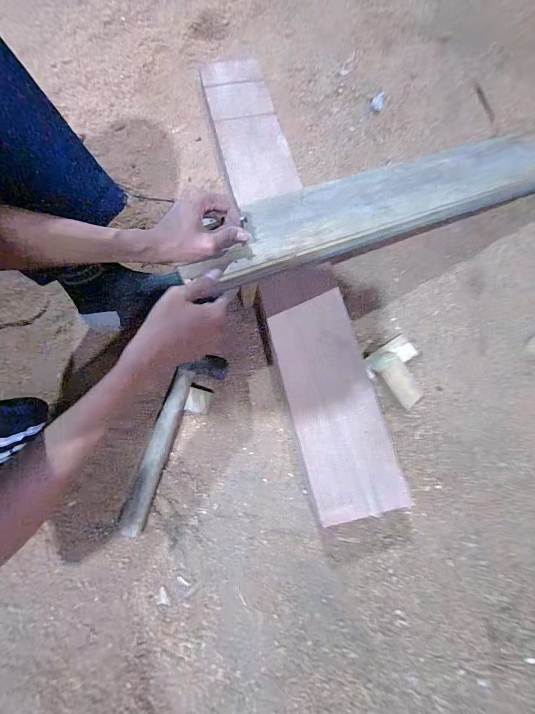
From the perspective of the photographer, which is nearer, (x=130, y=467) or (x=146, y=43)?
(x=130, y=467)

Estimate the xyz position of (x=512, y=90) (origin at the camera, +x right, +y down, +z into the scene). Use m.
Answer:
(0.500, -0.546, 0.680)

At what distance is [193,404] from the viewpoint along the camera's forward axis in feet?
1.588

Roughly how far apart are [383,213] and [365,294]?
0.125 meters

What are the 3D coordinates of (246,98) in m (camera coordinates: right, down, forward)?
(-0.039, -0.479, 0.605)

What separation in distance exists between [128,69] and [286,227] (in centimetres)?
60.9

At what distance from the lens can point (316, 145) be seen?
64.8 centimetres

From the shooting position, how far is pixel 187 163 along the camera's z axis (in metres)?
0.630

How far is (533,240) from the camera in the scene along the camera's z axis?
1.897ft

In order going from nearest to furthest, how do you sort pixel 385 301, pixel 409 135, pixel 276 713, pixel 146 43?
pixel 276 713 < pixel 385 301 < pixel 409 135 < pixel 146 43

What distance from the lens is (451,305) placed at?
543 millimetres

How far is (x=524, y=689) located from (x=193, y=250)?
2.075ft

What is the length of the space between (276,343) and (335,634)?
1.239 ft

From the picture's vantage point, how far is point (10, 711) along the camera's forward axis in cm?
38.7

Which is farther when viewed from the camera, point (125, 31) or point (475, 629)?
point (125, 31)

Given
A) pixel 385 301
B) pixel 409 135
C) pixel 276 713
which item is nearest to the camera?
pixel 276 713

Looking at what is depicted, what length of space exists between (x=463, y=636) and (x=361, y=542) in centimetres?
14.7

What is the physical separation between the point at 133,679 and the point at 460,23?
1326mm

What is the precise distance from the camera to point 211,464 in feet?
1.551

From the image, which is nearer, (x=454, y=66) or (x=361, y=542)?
(x=361, y=542)

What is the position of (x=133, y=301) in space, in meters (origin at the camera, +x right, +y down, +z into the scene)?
(-0.189, -0.078, 0.458)

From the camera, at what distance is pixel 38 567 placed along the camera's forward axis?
43.1cm

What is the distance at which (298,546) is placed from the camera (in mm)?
447
